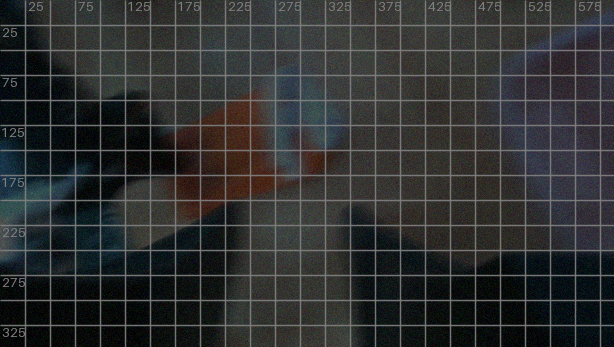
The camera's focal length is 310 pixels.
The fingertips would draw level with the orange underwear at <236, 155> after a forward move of 13.2 cm.
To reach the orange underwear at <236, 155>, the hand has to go left.
